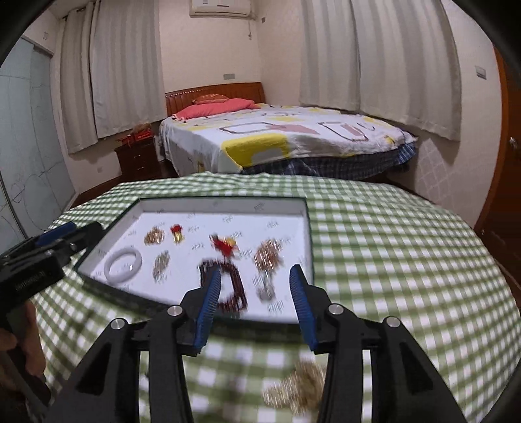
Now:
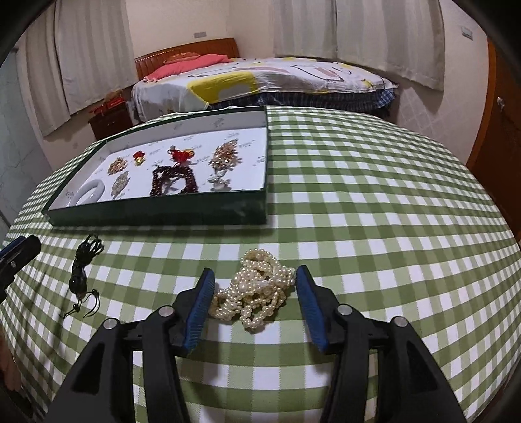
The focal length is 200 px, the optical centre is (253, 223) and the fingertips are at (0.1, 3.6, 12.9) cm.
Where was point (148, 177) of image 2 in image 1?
[193, 267]
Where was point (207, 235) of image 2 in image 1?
[254, 342]
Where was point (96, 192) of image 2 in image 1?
[135, 265]
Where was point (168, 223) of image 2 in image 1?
[219, 326]
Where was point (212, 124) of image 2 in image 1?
[251, 207]
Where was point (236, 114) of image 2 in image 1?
[276, 201]
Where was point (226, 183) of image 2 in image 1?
[272, 292]
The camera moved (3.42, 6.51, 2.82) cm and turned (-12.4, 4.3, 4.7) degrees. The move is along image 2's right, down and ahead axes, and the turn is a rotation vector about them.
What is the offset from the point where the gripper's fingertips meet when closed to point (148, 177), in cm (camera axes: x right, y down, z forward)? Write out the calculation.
In image 1: (193, 267)
Lens distortion: too large to triangulate
Depth by eye ≈ 22.6 cm
Right of the camera ≈ -13.4 cm
Down from the camera ≈ -5.8 cm
Offset = (right, down, depth) - fingertips = (-13.4, -5.8, 22.6) - (0.1, 3.6, 12.9) = (-13.5, -9.4, 9.7) cm
Between the fingers? no
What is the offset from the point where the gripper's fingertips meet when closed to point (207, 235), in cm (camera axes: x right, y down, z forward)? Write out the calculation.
In image 1: (254, 342)
Lens distortion: too large to triangulate
Depth by eye ≈ 15.7 cm
Right of the camera = (x - centre x) * depth / focal length = (207 - 253) * 15.7 / 200 = -3.6 cm
Down from the camera = (y - centre y) * depth / focal length = (235 - 223) * 15.7 / 200 = 0.9 cm
Offset = (right, down, depth) - fingertips = (-3.6, 0.9, 15.7) - (0.1, 3.6, 12.9) = (-3.7, -2.7, 2.8) cm
Between the fingers? no
